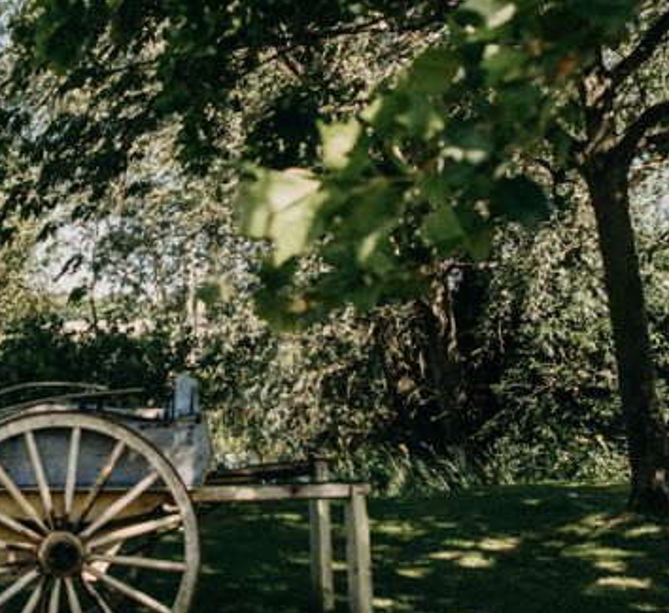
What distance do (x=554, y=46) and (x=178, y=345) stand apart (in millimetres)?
12064

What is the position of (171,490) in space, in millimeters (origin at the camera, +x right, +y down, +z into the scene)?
(-869, 970, 6487)

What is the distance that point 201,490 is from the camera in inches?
259

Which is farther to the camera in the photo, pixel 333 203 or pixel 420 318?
pixel 420 318

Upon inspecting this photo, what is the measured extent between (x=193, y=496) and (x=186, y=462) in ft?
0.89

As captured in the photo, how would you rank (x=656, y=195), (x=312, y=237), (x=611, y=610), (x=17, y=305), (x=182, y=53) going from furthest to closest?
(x=17, y=305) > (x=656, y=195) > (x=611, y=610) > (x=182, y=53) > (x=312, y=237)

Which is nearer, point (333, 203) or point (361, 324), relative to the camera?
point (333, 203)

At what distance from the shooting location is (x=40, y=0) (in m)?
5.99

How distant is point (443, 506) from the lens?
12053mm

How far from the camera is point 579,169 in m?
10.3

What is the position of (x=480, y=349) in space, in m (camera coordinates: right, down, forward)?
(1.93, 0.55, 16.05)

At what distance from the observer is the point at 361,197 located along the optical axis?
2.54 m

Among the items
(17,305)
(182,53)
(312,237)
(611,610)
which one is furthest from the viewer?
(17,305)

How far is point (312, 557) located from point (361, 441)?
27.3 ft

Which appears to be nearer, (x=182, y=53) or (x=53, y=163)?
(x=182, y=53)

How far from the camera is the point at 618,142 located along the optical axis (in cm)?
1011

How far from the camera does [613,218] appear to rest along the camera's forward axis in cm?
1004

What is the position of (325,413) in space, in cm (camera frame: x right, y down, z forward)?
(-12, 138, 1589)

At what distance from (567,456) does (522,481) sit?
0.86 metres

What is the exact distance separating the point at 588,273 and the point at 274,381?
13.6 feet

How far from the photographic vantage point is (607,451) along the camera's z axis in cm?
1581

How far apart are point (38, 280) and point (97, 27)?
19939 mm

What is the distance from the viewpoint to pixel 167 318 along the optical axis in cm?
1483
